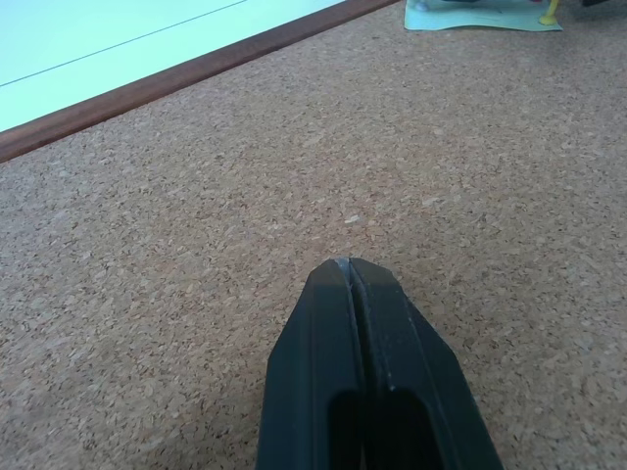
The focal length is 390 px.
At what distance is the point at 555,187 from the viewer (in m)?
0.122

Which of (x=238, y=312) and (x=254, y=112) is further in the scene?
(x=254, y=112)

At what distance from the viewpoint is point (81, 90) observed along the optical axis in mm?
202

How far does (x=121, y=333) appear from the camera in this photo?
100mm

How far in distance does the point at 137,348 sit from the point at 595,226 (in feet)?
0.430

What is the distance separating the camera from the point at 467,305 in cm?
9.9

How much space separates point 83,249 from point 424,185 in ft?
0.357

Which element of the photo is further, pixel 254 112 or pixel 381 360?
pixel 254 112

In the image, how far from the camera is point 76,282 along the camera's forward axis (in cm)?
11.1

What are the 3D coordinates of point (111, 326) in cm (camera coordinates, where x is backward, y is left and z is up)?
(-10.1, 5.3, -2.3)

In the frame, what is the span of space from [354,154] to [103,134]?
0.101 meters

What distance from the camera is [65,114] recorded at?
0.528 feet

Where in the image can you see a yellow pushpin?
[549, 13]

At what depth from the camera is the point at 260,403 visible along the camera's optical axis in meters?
0.087

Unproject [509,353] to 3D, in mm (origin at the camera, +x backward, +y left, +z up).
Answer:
(-91, -46, -27)

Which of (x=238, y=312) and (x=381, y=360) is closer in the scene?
(x=381, y=360)

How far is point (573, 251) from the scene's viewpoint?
0.351ft

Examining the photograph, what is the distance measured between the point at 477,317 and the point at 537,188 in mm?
53
